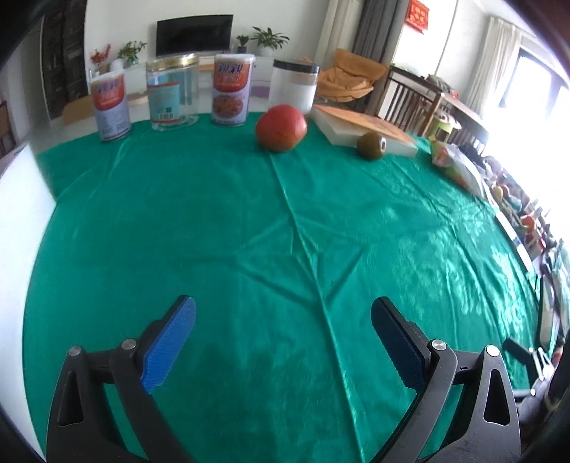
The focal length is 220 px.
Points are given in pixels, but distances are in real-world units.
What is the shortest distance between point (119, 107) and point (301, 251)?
35.7 centimetres

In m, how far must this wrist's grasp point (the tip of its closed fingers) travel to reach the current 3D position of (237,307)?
0.042

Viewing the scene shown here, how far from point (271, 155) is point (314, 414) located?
0.286 m

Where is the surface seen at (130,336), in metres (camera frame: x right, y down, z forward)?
(-0.109, 0.073, 0.119)

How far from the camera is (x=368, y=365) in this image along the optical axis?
136 mm

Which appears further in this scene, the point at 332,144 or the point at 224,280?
the point at 332,144

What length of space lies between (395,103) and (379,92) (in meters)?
0.235

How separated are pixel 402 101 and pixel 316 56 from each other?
1.151 meters

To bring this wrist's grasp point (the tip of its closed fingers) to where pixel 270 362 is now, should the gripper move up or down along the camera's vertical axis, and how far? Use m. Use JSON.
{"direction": "down", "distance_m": 0.051}

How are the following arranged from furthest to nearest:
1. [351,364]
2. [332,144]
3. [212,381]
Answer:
[332,144], [351,364], [212,381]

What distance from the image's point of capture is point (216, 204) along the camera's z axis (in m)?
0.210

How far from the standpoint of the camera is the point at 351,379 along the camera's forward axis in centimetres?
12.8

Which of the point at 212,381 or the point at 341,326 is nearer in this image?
the point at 212,381

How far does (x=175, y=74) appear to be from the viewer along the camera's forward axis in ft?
0.765

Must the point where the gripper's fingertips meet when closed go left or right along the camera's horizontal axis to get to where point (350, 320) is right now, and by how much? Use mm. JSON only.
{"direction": "right", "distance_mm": 54}

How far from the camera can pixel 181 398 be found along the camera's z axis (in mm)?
103

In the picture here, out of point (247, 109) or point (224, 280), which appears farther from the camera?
point (247, 109)

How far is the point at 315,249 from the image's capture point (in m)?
0.196

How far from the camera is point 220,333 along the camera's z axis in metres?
0.137

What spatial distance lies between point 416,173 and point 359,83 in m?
1.537

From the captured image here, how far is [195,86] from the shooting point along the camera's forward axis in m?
0.279

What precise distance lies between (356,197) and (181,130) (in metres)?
0.285

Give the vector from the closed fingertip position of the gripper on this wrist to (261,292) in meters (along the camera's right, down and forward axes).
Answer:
(-0.015, 0.008, 0.032)

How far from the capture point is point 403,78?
1548 millimetres

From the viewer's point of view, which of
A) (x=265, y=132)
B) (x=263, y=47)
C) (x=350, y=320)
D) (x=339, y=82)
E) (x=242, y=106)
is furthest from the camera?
(x=263, y=47)

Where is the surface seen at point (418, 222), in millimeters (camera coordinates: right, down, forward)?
(181, -17, 250)

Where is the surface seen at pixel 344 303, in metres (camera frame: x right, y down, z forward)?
(0.051, 0.055, 0.167)
